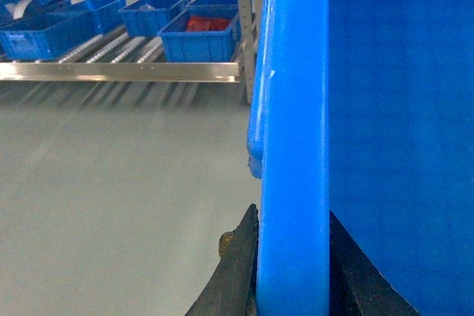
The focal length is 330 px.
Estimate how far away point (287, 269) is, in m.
0.068
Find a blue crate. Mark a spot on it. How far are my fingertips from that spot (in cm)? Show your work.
Where the fingertips would meet: pixel (283, 215), depth ≈ 10.0 cm
Blue crate: pixel (184, 46), depth ≈ 156.7 cm
Forward = object depth − fingertip depth = 156.7 − 10.0 = 146.7 cm
Right of the fingertips ≈ -33.4 cm
Down from the fingertips ≈ -46.3 cm
Distance = √(forward² + right² + down²) = √(146.7² + (-33.4)² + (-46.3)²) = 157.4 cm
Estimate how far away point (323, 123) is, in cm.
7.5
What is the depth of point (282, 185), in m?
0.073
